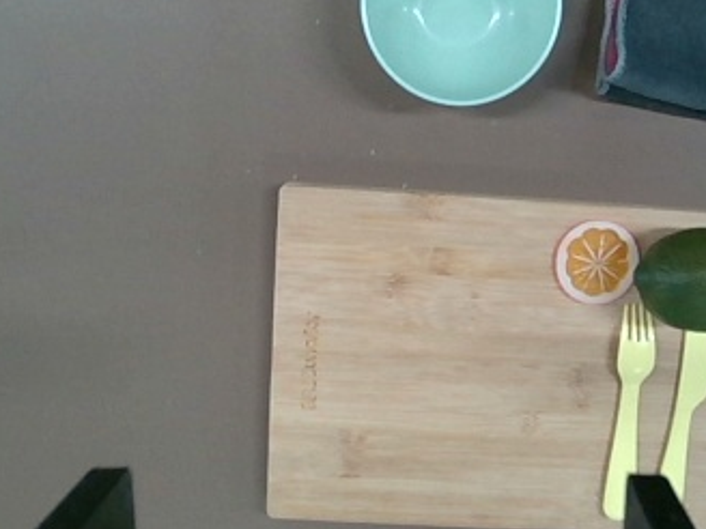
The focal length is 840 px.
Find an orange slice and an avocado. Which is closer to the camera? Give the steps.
Orange slice: pixel (599, 263), depth ≈ 56.3 cm
Avocado: pixel (704, 278), depth ≈ 50.9 cm
Comparison: 50.9 < 56.3
Answer: avocado
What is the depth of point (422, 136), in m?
0.562
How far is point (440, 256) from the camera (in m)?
0.561
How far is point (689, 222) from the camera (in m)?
0.568
